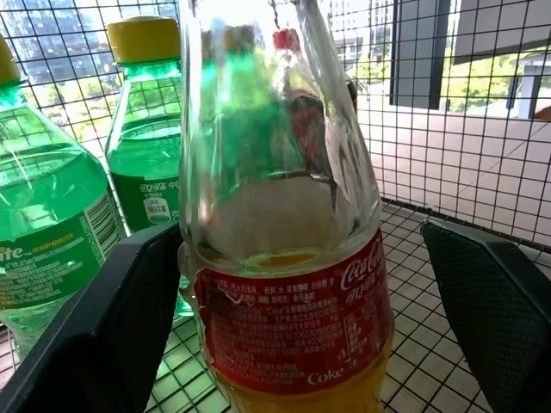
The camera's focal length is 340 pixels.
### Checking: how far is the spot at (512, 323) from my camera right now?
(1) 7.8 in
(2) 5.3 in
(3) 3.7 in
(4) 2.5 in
(4) 2.5 in

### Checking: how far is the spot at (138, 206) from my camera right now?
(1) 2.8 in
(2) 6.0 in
(2) 6.0 in

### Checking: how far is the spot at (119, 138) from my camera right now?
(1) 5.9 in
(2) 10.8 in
(1) 5.9 in

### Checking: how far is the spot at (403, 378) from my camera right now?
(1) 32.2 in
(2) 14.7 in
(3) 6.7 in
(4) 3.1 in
(3) 6.7 in

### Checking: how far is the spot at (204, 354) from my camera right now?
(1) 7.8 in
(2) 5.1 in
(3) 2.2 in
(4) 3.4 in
(4) 3.4 in

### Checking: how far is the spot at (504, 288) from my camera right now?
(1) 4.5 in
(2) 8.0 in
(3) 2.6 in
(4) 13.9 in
(3) 2.6 in

